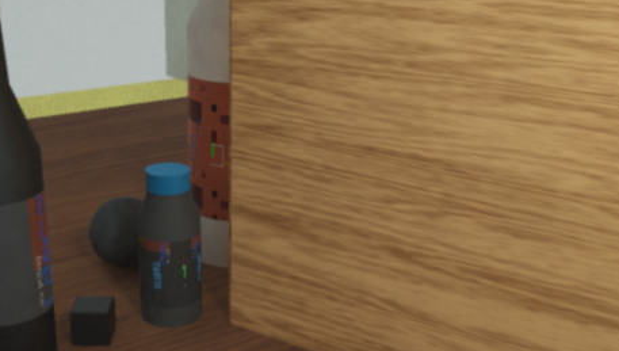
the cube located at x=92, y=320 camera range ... 553 millimetres.
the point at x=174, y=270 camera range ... 575 millimetres.
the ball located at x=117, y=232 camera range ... 647 millimetres.
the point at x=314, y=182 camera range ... 529 millimetres.
